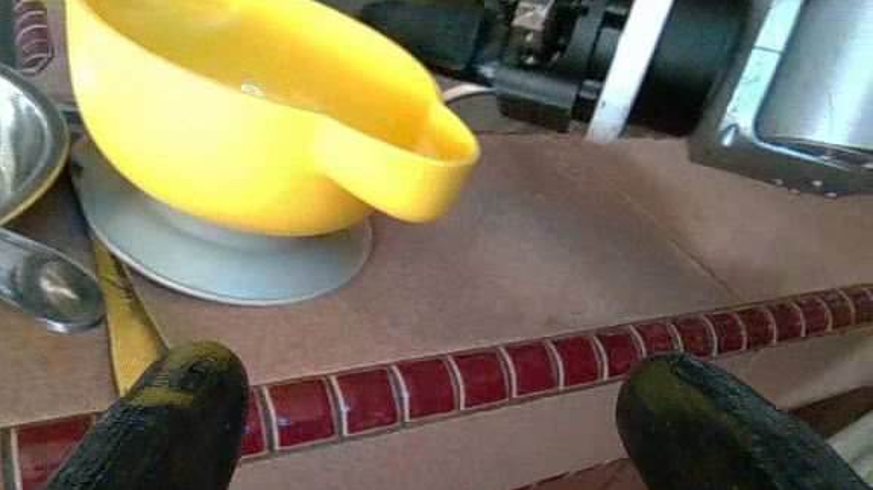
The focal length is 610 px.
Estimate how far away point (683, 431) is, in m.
0.082
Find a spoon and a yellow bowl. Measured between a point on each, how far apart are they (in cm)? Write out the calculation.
Spoon: pixel (25, 272), depth: about 13.9 cm
Yellow bowl: pixel (254, 108), depth: about 14.2 cm
Gap across the image: about 6.4 cm
Depth gap = 14.2 - 13.9 = 0.3 cm
Distance = sqrt(gap across the image^2 + depth gap^2) = sqrt(6.4^2 + 0.3^2) = 6.4 cm
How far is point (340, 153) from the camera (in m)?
0.146
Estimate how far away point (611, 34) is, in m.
0.187
